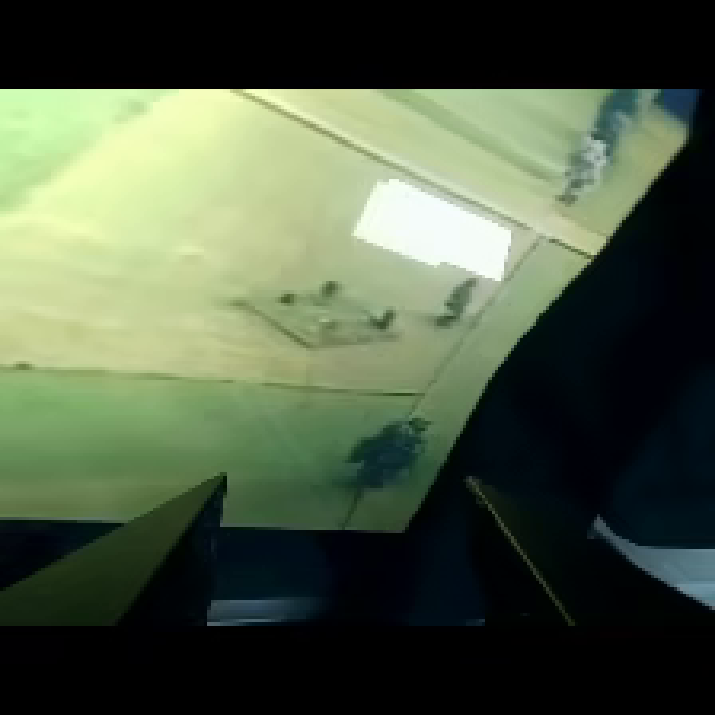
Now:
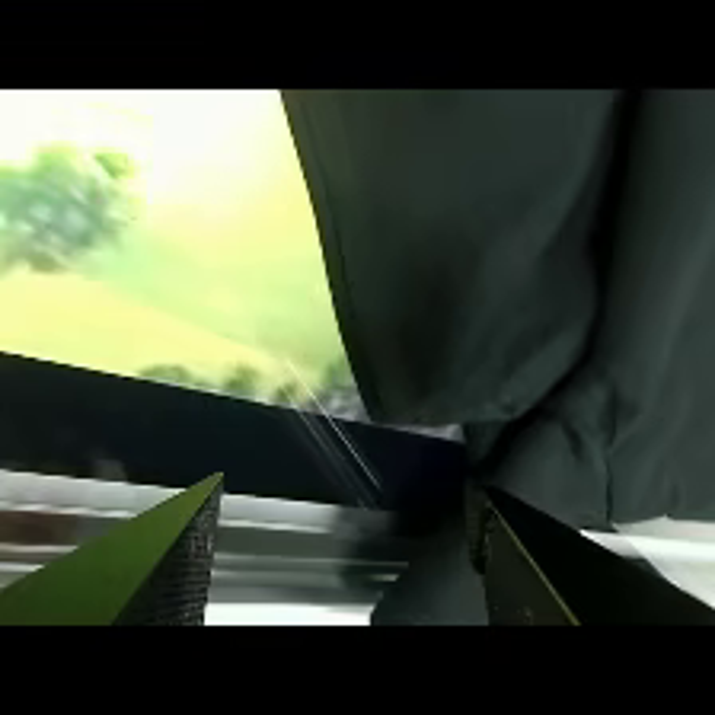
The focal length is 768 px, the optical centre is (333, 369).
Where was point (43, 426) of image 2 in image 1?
[36, 563]
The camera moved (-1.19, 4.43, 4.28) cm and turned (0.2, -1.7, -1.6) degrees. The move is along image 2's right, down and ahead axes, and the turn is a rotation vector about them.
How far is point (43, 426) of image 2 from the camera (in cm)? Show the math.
Match in image 1: (36, 563)
Lens distortion: small
Without the rotation = (36, 563) rotated by (-0.2, 1.7, 1.6) degrees = (56, 556)
Parallax in y = 556 − 426 = 130 px
Pixels from centre = 556 − 369 = 187 px
Depth = (focal length × move down − pixels from centre × move ahead) ÷ parallax = (768 × 4.43 − 187 × 4.28) ÷ 130 = (3402.24 − 800.36) ÷ 130 = 2601.88 ÷ 130 = 20.0 cm
